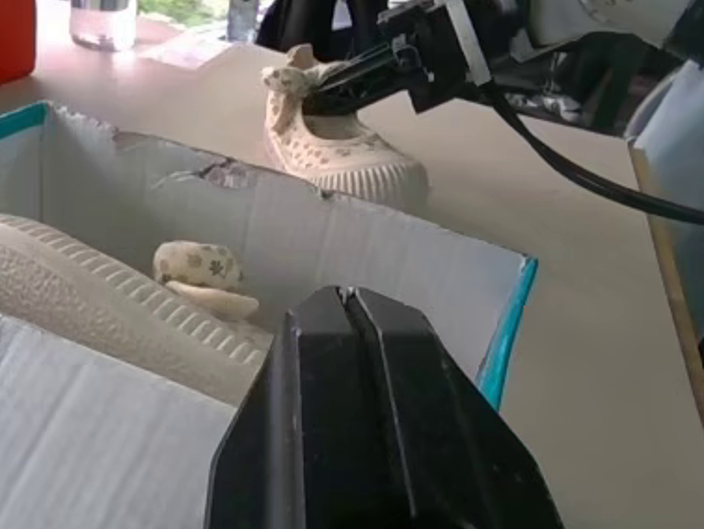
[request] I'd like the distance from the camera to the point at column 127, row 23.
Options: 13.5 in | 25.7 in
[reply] 25.7 in
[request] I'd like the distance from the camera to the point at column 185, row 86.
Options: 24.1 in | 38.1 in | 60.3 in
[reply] 24.1 in
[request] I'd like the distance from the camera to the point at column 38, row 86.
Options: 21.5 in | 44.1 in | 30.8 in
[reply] 21.5 in
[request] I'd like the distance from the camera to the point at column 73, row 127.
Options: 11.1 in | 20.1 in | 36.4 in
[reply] 11.1 in
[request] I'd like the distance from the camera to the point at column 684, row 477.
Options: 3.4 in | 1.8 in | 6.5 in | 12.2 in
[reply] 12.2 in
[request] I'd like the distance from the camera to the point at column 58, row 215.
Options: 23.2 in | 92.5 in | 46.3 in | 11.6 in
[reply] 11.6 in
